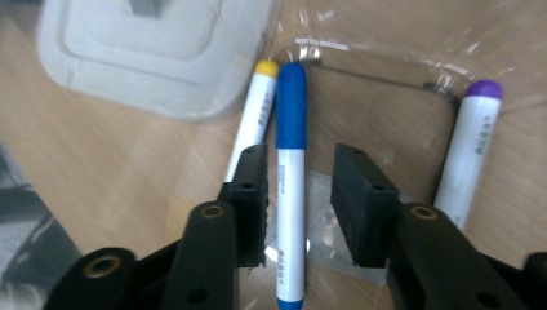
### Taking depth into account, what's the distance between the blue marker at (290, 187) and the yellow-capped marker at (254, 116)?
4.4 cm.

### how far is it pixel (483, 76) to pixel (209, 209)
15.7 cm.

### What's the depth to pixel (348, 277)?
16.1 cm.

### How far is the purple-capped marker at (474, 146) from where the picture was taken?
13.1 cm.

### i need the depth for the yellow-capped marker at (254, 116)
15.8 cm.

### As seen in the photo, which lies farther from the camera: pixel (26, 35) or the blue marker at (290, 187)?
Pixel (26, 35).

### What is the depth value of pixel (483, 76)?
14.7 cm.

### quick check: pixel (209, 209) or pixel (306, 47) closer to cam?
Pixel (209, 209).

